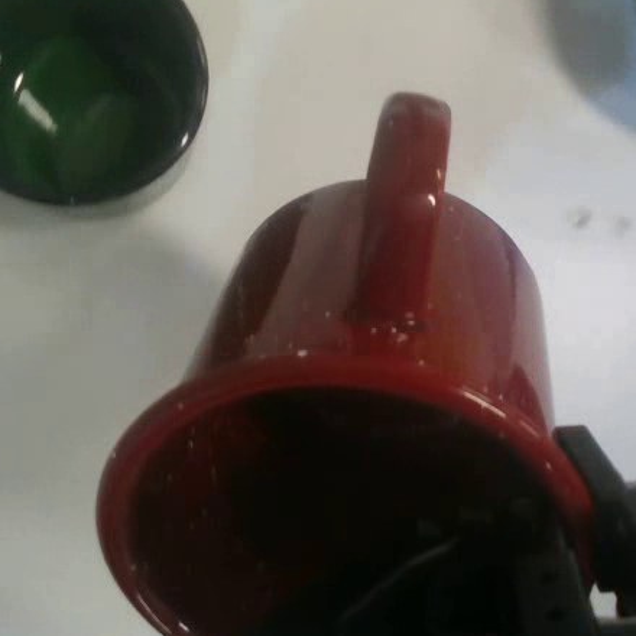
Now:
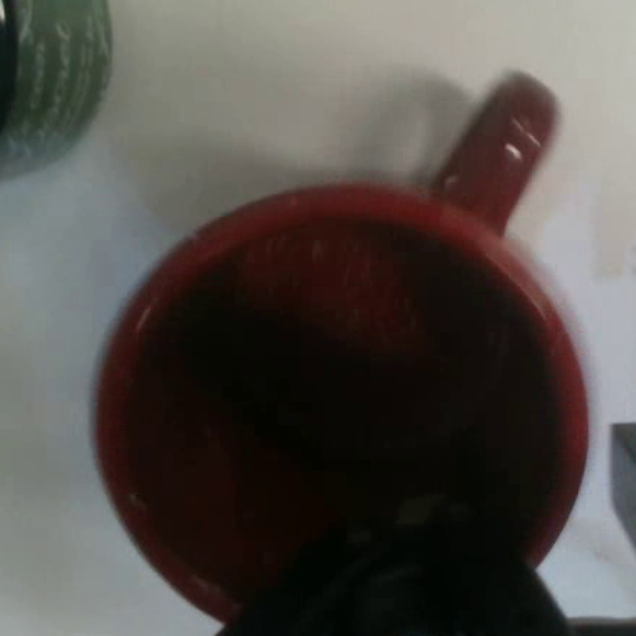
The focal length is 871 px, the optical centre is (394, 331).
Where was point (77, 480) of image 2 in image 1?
[61, 444]
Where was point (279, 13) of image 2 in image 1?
[298, 156]
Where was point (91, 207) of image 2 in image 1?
[140, 245]
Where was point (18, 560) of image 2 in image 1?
out of view
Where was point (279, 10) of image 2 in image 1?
[298, 154]
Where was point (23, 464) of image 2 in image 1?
[22, 424]
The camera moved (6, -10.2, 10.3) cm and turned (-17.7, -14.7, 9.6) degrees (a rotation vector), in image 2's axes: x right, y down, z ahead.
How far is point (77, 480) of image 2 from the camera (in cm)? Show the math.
Same point in image 1: (61, 444)
Lens distortion: small
Corrected for the turn = (61, 444) rotated by (17.7, 14.7, -9.6) degrees = (299, 207)
Shift in y = 207 - 480 = -273 px
Pixels from centre = 207 - 331 = -124 px
Depth = (focal length × move down - pixels from centre × move ahead) / shift = (871 × (-10.2) - (-124) × 10.3) / (-273) = (-8884.2 - (-1277.2)) / (-273) = -7607 / (-273) = 27.9 cm
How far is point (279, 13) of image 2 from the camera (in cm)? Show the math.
Same point in image 1: (298, 156)
Lens distortion: small
Corrected for the turn = (298, 156) rotated by (17.7, 14.7, -9.6) degrees = (469, -151)
Shift in x = 469 - 279 = 190 px
Pixels from centre = 469 - 394 = 75 px
Depth = (focal length × move right - pixels from centre × move ahead) / shift = (871 × 6 - 75 × 10.3) / 190 = (5226 - 772.5) / 190 = 4453.5 / 190 = 23.4 cm
